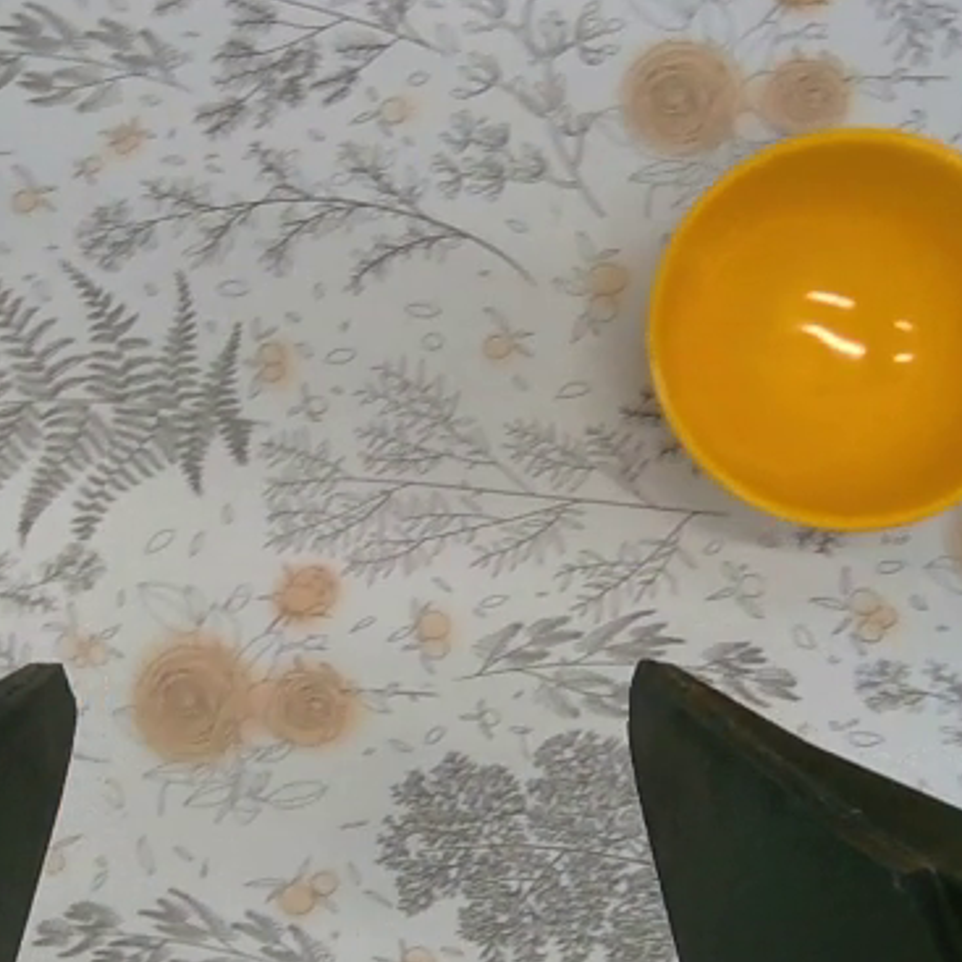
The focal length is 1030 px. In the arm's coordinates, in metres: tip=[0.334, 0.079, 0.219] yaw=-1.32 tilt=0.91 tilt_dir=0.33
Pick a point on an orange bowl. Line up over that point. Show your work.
Orange bowl: at (855, 313)
Spot straight below the gripper: (422, 630)
Gap right in the image ≈ 0.137 m
Gap up in the image ≈ 0.099 m
Image right, in the arm's axes = (cos(yaw), sin(yaw)) = (cos(-1.32), sin(-1.32)) = (0.248, -0.969)
Image up, in the arm's axes = (-sin(yaw), cos(yaw)) = (0.969, 0.248)
Move = gap right · image right + gap up · image up = 0.137 · (0.248, -0.969) + 0.099 · (0.969, 0.248) = (0.130, -0.108) m
Goal = tip + move = (0.334, 0.079) + (0.130, -0.108) = (0.464, -0.029) m
Length of the move = √(0.130² + (-0.108)²) = 0.169 m
Already lined up (within 0.02 m)? 0.169 ≥ 0.02, so no
